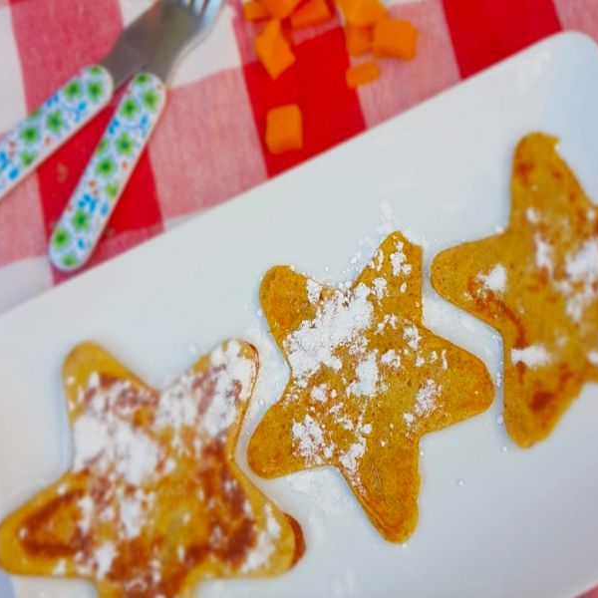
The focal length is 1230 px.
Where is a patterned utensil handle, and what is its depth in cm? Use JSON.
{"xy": [107, 172], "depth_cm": 47.0}
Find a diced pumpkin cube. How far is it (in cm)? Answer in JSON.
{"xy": [273, 49], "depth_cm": 47.3}
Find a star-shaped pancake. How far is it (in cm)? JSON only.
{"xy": [571, 292], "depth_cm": 43.4}
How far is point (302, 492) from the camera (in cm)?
43.9
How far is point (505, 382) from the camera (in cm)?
43.5
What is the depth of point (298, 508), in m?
0.439
